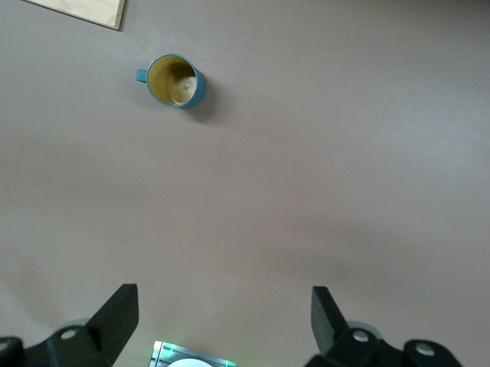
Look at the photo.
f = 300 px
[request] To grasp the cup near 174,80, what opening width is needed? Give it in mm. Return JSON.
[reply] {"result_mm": 102}
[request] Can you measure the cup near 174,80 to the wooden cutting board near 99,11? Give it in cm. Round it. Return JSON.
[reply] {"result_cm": 18}
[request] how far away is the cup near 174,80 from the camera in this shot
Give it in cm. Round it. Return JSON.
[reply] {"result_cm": 55}
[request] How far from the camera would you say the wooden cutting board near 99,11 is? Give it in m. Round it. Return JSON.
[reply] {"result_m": 0.53}
